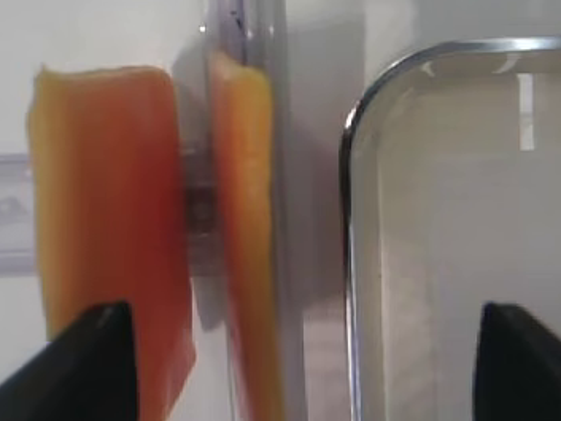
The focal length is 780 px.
What distance separates the point at (270, 396) from the camera, in centimeters? Answer: Roughly 14.0cm
Let me know the depth of the point at (383, 94). (Unit: centimeters) Answer: Roughly 19.9cm
Of the point at (178, 96) and the point at (263, 115), which lies nearer to the camera? Answer: The point at (263, 115)
